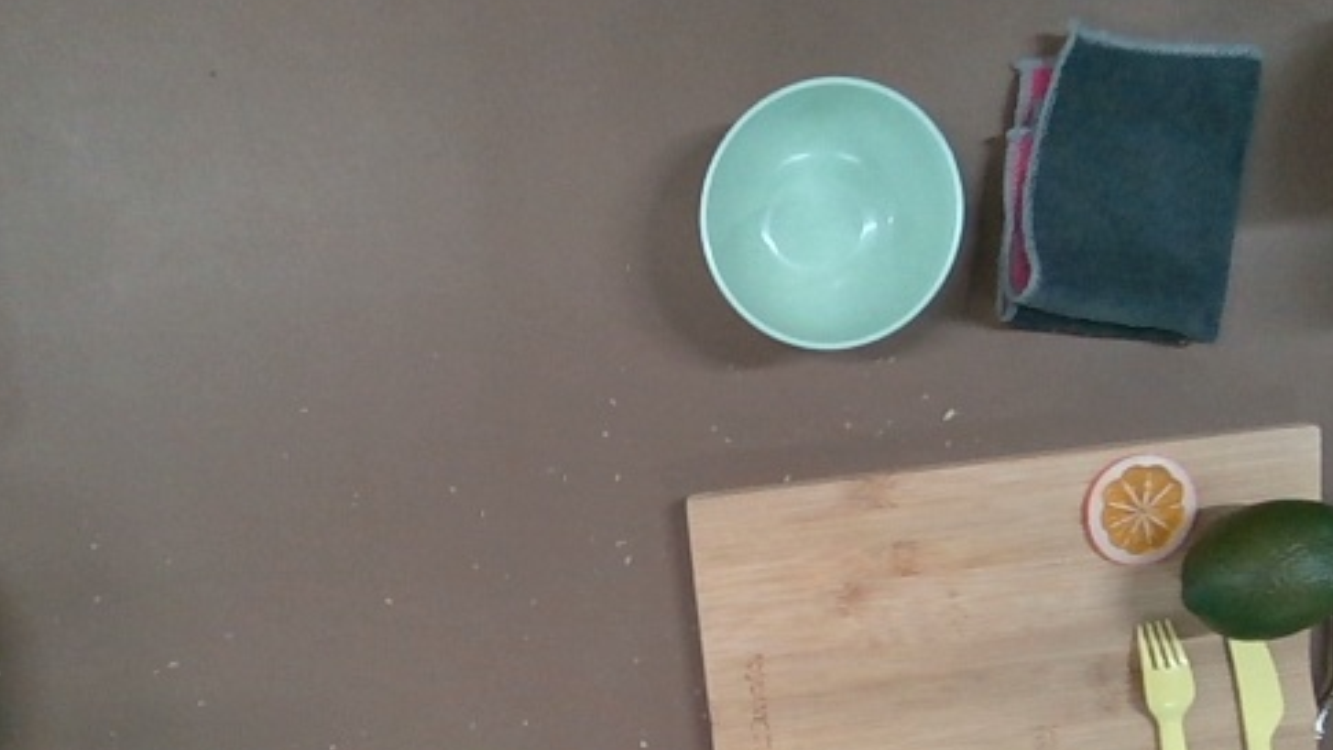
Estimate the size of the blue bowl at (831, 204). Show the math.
Physical size ≈ 12.1 cm
Endpoints: (832, 78), (832, 347)
Size in pixels = 347 − 78 = 269 px
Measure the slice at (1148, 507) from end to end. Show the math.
Physical size ≈ 5.8 cm
Endpoints: (1084, 516), (1196, 502)
Size in pixels = √((1196 − 1084)² + (516 − 502)²) = 113 px
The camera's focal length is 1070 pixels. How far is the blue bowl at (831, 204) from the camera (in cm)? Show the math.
Distance from the camera = focal length × physical size ÷ size in pixels = 1070 × 12.1 ÷ 269 = 48.1 cm
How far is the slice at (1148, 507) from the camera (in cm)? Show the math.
Distance from the camera = focal length × physical size ÷ size in pixels = 1070 × 5.8 ÷ 113 = 54.9 cm
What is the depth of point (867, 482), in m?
0.552
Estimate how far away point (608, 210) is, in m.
0.538
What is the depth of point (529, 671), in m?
0.586
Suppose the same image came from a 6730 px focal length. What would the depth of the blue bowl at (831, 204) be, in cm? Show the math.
Distance from the camera = focal length × physical size ÷ size in pixels = 6730 × 12.1 ÷ 269 = 302.7 cm
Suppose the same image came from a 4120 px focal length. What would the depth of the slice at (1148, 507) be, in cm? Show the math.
Distance from the camera = focal length × physical size ÷ size in pixels = 4120 × 5.8 ÷ 113 = 211.5 cm
